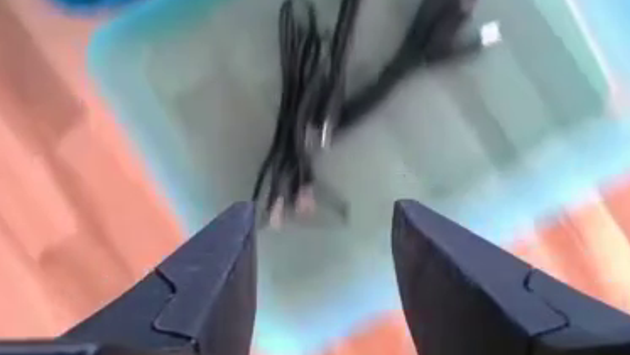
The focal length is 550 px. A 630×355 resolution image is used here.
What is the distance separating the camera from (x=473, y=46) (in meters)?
0.303

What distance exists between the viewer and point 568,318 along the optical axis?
0.066 meters

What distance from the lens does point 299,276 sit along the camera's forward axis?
1.095 ft

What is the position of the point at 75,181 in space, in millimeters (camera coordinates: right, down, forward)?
(-141, 3, 313)

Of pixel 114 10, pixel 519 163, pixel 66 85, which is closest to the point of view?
pixel 114 10

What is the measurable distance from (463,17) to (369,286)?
0.539 feet

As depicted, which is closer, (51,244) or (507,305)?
(507,305)

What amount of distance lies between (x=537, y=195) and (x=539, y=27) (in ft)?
0.319

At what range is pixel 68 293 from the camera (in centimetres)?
32.5

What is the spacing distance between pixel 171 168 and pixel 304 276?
102 millimetres

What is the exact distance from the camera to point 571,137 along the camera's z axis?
1.074 feet

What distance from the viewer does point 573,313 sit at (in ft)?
0.218

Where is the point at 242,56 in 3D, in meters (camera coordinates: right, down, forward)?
(-0.042, -0.069, 0.307)

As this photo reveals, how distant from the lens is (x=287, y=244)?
330mm

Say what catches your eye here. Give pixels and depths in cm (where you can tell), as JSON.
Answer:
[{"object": "black cable", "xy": [340, 46]}, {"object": "teal bin", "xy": [608, 76], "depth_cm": 32.2}]

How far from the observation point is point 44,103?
303 millimetres

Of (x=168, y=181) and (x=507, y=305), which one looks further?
(x=168, y=181)

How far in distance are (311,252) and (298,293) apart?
0.086 feet
